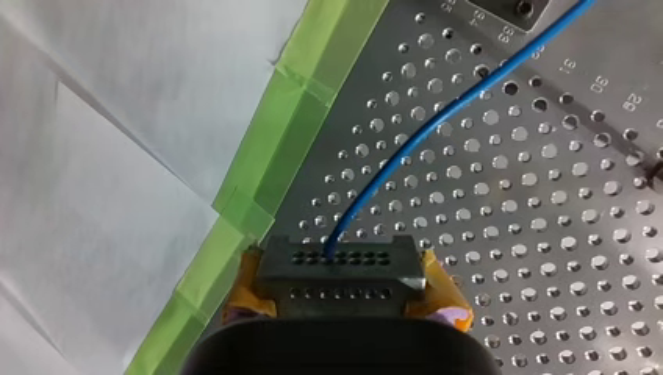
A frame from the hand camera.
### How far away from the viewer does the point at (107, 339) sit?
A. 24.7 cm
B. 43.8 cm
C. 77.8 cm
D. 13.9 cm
B

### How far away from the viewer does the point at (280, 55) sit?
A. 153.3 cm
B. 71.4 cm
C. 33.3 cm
C

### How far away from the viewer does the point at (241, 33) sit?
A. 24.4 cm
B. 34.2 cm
B

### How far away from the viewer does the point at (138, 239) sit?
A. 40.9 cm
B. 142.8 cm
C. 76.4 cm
A

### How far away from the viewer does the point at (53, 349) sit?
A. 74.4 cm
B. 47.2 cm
B

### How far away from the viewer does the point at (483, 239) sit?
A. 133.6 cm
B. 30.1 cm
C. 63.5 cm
B

